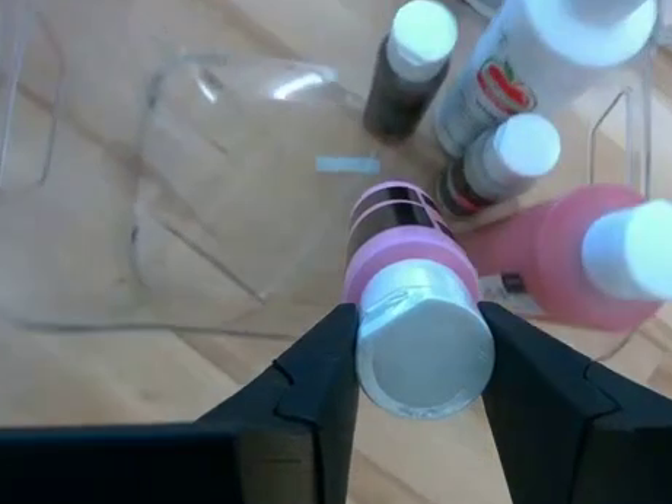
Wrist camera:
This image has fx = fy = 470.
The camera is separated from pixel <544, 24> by 15.1 centimetres.
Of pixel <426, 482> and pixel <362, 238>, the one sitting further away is pixel <426, 482>.
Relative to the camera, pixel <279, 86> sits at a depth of 29.2 centimetres.
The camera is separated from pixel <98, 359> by 27.8 centimetres.
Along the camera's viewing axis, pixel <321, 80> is 29.3 centimetres out.
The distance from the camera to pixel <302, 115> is 29.1 centimetres.
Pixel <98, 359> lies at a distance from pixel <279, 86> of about 18.8 centimetres.
